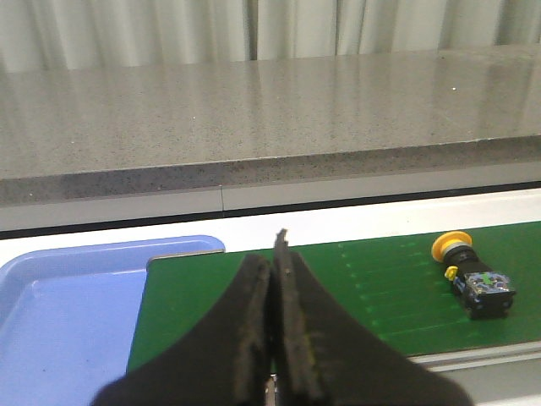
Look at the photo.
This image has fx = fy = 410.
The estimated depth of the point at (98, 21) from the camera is 102.1 cm.
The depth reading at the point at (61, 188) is 56.0 cm.
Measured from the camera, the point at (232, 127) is 68.4 cm away.
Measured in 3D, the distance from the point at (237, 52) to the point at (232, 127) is 46.2 cm.
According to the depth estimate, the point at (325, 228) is 58.5 cm from the camera.
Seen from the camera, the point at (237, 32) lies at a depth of 104.8 cm.
